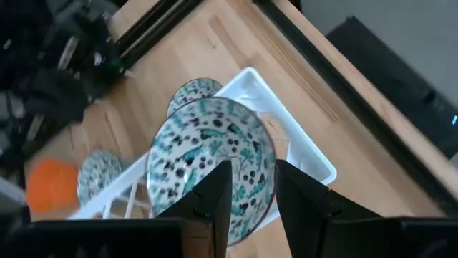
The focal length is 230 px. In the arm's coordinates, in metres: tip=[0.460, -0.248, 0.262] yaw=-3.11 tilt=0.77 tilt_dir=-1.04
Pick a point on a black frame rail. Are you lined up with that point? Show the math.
Black frame rail: pixel (408, 160)
Where the gripper would land, going straight down: (316, 192)
Gap right in the image: about 0.117 m
Gap up in the image: about 0.038 m
Image right, in the arm's axes = (cos(yaw), sin(yaw)) = (cos(-3.11), sin(-3.11)) = (-1.000, -0.032)
Image up, in the arm's axes = (-sin(yaw), cos(yaw)) = (0.032, -1.000)
Move = gap right * image right + gap up * image up = 0.117 * (-1.000, -0.032) + 0.038 * (0.032, -1.000) = (-0.116, -0.042) m
New position = tip + move = (0.460, -0.248) + (-0.116, -0.042) = (0.344, -0.290) m
Length of the move = sqrt((-0.116)^2 + (-0.042)^2) = 0.123 m
Lined up (within 0.02 m)? 0.123 >= 0.02, so no
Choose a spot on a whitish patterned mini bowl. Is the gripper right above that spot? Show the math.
Whitish patterned mini bowl: pixel (201, 88)
Where the gripper would land, going straight down: (316, 192)
Gap right in the image: about -0.148 m
Gap up in the image: about 0.156 m
Image right, in the arm's axes = (cos(yaw), sin(yaw)) = (cos(-3.11), sin(-3.11)) = (-1.000, -0.032)
Image up, in the arm's axes = (-sin(yaw), cos(yaw)) = (0.032, -1.000)
Move = gap right * image right + gap up * image up = -0.148 * (-1.000, -0.032) + 0.156 * (0.032, -1.000) = (0.153, -0.151) m
New position = tip + move = (0.460, -0.248) + (0.153, -0.151) = (0.613, -0.399) m
Length of the move = sqrt(0.153^2 + (-0.151)^2) = 0.215 m
Lined up (within 0.02 m)? 0.215 >= 0.02, so no
